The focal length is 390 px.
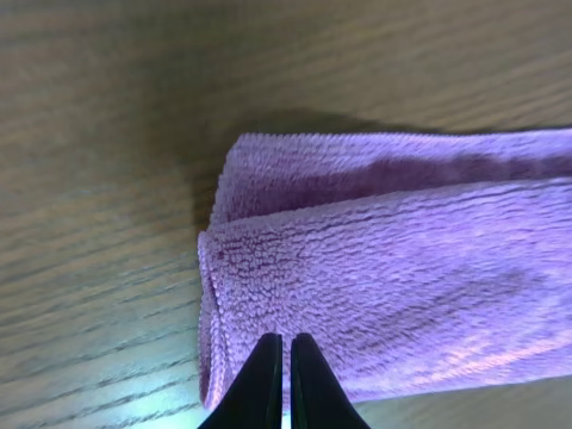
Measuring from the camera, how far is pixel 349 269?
0.550 feet

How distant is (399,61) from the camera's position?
0.180 metres

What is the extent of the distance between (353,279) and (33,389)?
0.140 m

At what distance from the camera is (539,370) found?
0.654 ft

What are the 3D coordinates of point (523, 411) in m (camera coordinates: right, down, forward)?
(0.126, 0.104, 0.203)

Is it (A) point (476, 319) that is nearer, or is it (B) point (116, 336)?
(B) point (116, 336)

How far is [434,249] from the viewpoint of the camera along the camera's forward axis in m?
0.176

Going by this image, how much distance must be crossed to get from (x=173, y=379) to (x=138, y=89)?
4.87 inches

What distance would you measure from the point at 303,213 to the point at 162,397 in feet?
0.329

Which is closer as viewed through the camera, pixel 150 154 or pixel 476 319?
pixel 150 154

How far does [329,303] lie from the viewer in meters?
0.168

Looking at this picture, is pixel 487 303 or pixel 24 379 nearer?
pixel 24 379

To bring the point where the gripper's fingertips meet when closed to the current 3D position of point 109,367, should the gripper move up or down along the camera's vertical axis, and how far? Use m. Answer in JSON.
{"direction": "down", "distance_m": 0.031}

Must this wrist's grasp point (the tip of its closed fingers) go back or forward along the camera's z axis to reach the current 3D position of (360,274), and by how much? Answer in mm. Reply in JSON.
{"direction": "forward", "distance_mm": 74}

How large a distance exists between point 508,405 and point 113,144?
0.757ft

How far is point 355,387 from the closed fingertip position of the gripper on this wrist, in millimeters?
98

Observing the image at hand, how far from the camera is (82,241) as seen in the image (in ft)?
0.515

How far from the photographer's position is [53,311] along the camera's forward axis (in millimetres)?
156

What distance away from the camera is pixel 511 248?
0.612 ft

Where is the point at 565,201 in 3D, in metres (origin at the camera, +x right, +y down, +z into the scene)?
(0.137, -0.006, 0.188)

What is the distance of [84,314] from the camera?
0.520 ft

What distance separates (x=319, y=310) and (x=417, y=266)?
0.049 metres

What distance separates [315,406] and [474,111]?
17.5 cm

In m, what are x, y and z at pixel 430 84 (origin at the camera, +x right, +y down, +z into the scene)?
(0.069, -0.062, 0.183)

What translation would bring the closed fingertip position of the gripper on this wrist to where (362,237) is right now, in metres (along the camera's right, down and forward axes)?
(0.034, -0.024, 0.070)
